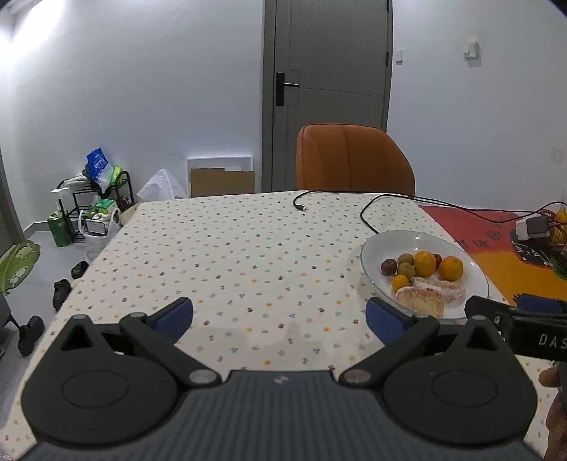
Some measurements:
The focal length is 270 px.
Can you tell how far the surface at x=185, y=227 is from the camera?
0.494 meters
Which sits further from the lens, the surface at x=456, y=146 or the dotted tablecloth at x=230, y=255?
the surface at x=456, y=146
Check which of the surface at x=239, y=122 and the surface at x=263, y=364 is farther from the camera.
the surface at x=239, y=122
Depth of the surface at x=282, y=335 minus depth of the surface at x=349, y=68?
-1.203 meters
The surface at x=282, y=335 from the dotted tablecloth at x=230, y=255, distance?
0.177 meters
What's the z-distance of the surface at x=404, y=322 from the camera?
0.097 meters
